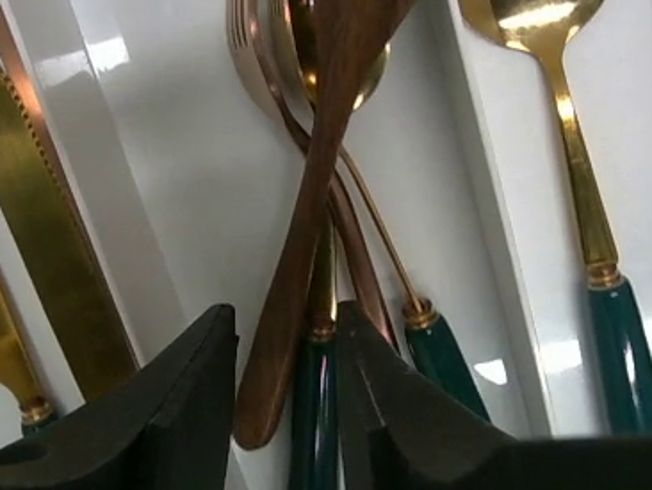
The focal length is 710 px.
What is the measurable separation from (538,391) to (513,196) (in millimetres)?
48

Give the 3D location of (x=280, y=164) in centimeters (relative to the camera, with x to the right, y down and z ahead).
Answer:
(-1.1, -1.9, 16.4)

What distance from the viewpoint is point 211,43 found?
0.16 meters

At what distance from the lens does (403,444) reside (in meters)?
0.07

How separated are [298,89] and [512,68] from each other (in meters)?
0.05

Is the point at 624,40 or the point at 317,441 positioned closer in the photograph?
the point at 624,40

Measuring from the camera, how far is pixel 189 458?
0.307ft

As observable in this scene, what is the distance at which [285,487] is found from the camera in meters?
0.19

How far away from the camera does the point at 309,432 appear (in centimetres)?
17.4

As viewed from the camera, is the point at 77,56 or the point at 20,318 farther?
the point at 20,318

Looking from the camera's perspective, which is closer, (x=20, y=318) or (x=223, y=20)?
(x=223, y=20)

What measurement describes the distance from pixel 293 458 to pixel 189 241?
0.202ft

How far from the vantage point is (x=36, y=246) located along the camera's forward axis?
169mm

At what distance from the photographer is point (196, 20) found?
0.15 m

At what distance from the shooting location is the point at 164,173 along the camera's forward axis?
0.541 feet

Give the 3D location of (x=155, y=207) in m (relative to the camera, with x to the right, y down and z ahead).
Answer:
(-0.041, -0.009, 0.167)

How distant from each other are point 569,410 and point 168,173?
11.6 cm

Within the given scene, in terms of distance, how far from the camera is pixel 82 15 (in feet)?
0.51

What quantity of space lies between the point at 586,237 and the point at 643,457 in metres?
0.14

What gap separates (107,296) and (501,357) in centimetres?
9.9

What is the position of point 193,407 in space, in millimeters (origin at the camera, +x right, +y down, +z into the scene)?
(-18, 22, 96)
